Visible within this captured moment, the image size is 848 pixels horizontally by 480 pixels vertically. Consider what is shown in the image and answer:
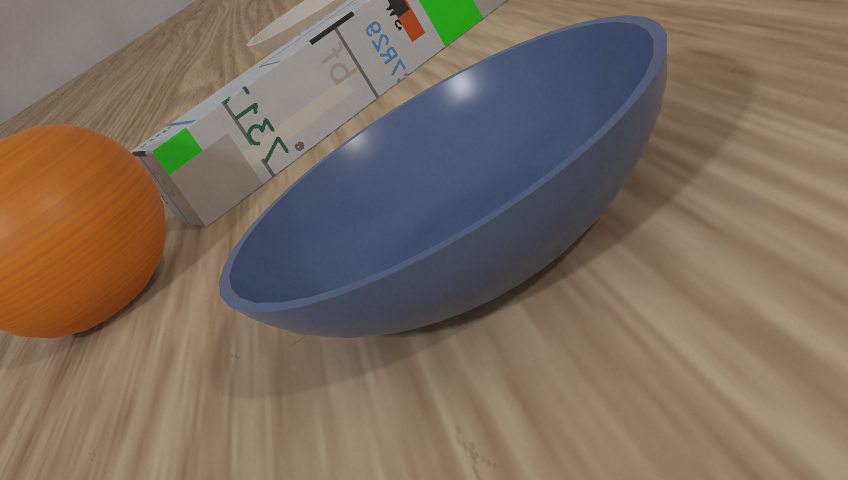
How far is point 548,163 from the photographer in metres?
0.25

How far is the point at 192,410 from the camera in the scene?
0.25m

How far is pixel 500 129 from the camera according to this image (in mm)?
269

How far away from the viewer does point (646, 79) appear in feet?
0.62

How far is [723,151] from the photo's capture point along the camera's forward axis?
21.2 cm

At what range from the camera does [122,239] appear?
0.34 m

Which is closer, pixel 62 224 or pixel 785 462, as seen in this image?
pixel 785 462

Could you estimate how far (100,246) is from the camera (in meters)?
0.34

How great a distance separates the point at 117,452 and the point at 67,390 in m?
0.08

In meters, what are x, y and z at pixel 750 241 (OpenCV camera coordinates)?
(0.060, 0.000, 0.175)

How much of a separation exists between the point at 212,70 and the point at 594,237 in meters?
0.83

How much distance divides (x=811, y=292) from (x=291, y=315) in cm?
9.6

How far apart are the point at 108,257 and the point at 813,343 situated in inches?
10.26

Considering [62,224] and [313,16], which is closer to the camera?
[62,224]

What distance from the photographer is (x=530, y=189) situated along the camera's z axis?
17.3cm

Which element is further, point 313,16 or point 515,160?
point 313,16

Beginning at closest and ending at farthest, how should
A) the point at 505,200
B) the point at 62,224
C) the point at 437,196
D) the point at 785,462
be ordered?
1. the point at 785,462
2. the point at 505,200
3. the point at 437,196
4. the point at 62,224

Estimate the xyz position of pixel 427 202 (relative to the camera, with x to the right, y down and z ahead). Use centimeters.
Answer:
(0.1, -1.1, 26.8)

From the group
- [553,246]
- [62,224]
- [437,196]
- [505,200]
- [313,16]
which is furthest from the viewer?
[313,16]

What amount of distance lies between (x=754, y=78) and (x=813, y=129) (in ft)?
0.14

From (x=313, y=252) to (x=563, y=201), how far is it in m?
0.10

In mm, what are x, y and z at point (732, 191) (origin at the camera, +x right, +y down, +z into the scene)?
(63, -10, 195)

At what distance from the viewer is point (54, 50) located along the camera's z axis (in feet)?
11.50
